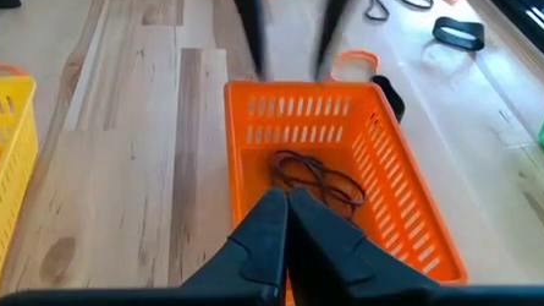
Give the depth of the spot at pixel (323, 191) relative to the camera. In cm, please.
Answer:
Approx. 28.7 cm
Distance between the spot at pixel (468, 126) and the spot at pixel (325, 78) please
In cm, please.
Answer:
Approx. 13.3 cm
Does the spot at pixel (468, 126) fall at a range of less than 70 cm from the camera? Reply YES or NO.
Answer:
YES
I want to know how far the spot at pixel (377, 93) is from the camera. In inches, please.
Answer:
Approx. 11.1 in
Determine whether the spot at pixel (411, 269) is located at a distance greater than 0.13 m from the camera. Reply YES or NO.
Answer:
NO
